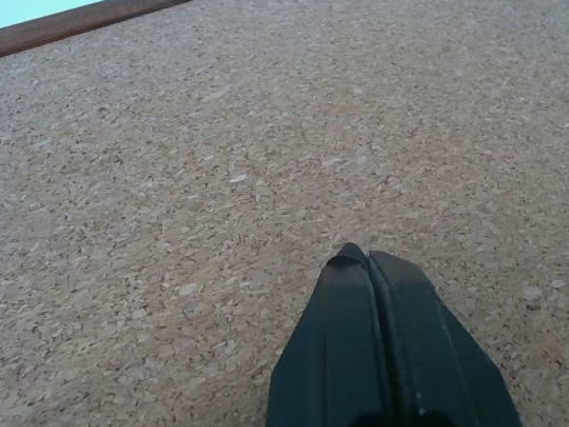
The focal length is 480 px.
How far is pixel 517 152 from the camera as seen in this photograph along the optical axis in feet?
0.427

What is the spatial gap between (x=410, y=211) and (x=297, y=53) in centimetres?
8.2

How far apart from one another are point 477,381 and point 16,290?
97 millimetres

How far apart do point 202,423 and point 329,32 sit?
5.75 inches

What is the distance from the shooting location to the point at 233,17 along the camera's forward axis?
0.192 m

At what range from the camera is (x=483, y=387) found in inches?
2.49

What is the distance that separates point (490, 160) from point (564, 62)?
0.214ft

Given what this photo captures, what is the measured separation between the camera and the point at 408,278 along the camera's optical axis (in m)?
0.083

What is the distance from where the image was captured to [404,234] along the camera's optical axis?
0.369 feet

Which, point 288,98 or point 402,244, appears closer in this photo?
point 402,244

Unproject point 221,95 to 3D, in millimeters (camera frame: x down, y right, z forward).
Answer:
(-38, -20, 155)

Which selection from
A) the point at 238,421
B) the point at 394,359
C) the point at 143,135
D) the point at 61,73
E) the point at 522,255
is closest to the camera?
the point at 394,359

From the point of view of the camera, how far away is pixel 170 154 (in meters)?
0.137

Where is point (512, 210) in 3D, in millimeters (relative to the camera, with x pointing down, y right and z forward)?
(-1, 57, 116)

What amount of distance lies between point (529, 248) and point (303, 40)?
0.112 metres

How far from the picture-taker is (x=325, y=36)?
178 millimetres

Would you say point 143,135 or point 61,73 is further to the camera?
point 61,73

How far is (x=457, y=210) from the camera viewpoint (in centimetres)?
11.7

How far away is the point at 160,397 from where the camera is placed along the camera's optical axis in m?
0.090

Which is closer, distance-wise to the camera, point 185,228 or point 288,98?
point 185,228

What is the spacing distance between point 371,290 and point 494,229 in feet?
0.158

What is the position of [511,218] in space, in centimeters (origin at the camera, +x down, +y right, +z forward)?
(0.1, 5.6, 11.4)

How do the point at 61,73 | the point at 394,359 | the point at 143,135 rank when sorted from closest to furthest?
the point at 394,359
the point at 143,135
the point at 61,73
